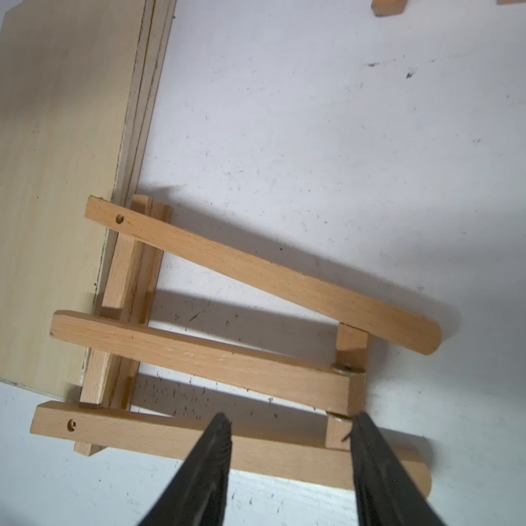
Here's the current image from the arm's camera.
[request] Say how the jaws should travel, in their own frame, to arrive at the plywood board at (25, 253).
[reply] left by 27.8 centimeters / down by 4.3 centimeters / forward by 21.2 centimeters
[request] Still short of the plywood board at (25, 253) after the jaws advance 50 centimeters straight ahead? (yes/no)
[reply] no
